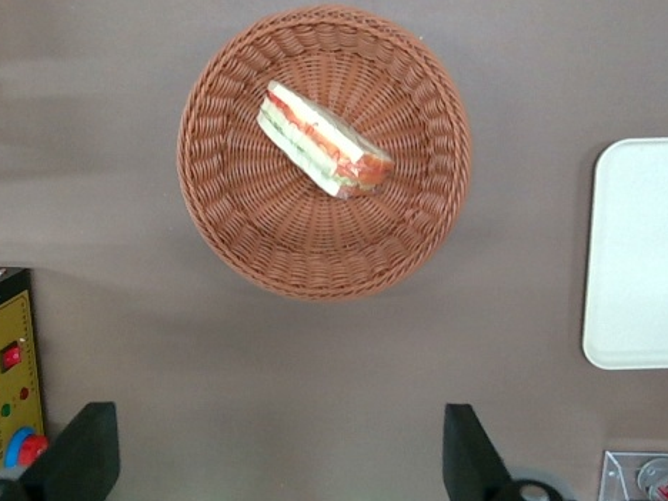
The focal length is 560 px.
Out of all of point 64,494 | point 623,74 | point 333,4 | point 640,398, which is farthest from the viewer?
point 640,398

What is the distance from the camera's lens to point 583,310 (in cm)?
64.4

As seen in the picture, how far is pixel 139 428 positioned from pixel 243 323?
0.199 meters

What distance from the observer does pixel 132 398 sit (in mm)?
685

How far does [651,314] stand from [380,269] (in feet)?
1.065

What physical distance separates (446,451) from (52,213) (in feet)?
1.976

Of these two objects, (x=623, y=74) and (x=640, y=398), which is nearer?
(x=623, y=74)

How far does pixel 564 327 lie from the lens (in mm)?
649

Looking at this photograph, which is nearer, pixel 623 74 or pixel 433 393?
pixel 623 74

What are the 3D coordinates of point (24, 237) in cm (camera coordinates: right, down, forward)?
(-35.8, -1.5, 63.3)

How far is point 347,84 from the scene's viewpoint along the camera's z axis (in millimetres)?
568

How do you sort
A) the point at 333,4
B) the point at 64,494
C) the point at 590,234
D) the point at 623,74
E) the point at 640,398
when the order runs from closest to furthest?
the point at 64,494
the point at 333,4
the point at 623,74
the point at 590,234
the point at 640,398

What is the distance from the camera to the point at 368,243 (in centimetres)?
61.0

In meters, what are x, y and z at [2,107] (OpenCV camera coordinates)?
(-0.365, -0.157, 0.595)

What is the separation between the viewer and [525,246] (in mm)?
625

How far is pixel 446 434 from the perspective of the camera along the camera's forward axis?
14.6 centimetres

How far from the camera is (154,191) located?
61.7 centimetres

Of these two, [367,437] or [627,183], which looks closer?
[627,183]

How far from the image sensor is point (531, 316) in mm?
647

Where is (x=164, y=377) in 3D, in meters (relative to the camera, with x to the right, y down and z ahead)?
(-0.207, 0.155, 0.676)

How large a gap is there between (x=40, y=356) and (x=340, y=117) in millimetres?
464

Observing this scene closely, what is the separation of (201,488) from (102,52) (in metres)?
0.541

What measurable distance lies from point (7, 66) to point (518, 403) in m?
0.698
